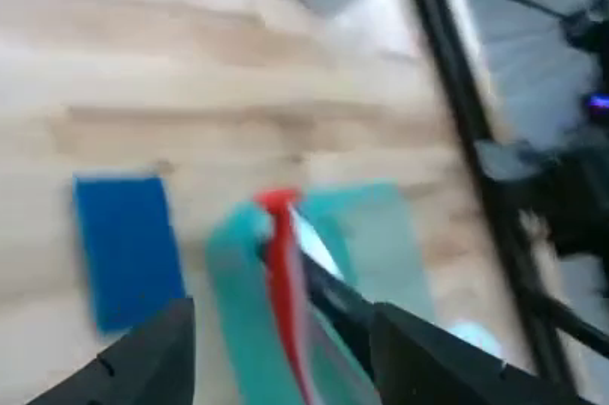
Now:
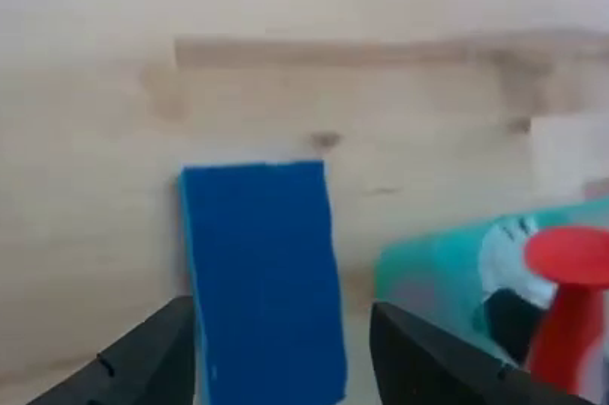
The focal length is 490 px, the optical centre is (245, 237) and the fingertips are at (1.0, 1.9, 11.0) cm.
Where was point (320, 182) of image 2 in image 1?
[161, 191]
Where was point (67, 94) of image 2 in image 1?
out of view
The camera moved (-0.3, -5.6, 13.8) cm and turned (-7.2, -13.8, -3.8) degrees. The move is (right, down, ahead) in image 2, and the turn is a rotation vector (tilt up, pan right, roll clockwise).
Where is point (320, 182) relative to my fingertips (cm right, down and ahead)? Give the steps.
Same point in image 1: (161, 191)
Lens distortion: small
Without the rotation = (161, 191) rotated by (7.2, 13.8, 3.8) degrees = (285, 127)
Disparity in y = 127 - 182 = -55 px
Pixels from centre = 127 - 237 = -110 px
Depth = (focal length * move down - pixels from centre * move ahead) / disparity = (490 * (-5.6) - (-110) * 13.8) / (-55) = (-2744 - (-1518)) / (-55) = -1226 / (-55) = 22.3 cm
Right of the camera = (x - centre x) * depth / focal length = (320 - 245) * 22.3 / 490 = 3.4 cm
Down from the camera = (y - centre y) * depth / focal length = (182 - 237) * 22.3 / 490 = -2.5 cm
From the fingertips = (right, down, depth) - fingertips = (3.4, -2.5, 22.3) - (1.0, 1.9, 11.0) = (2.4, -4.4, 11.3) cm
Between the fingers? no
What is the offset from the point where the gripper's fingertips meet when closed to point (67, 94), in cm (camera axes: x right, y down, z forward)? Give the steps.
Same point in image 1: out of view, so can't triangulate
Estimated depth ≈ 18.6 cm
Right of the camera = (x - centre x) * depth / focal length = (67 - 245) * 18.6 / 490 = -6.8 cm
Down from the camera = (y - centre y) * depth / focal length = (94 - 237) * 18.6 / 490 = -5.4 cm
From the fingertips = (right, down, depth) - fingertips = (-6.8, -5.4, 18.6) - (1.0, 1.9, 11.0) = (-7.8, -7.3, 7.6) cm
Between the fingers? no
